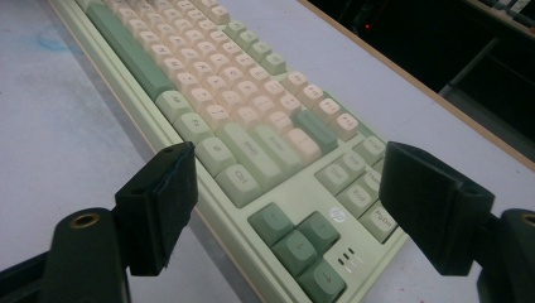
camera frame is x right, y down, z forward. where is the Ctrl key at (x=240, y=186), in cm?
(-1.4, 1.9, 15.0)
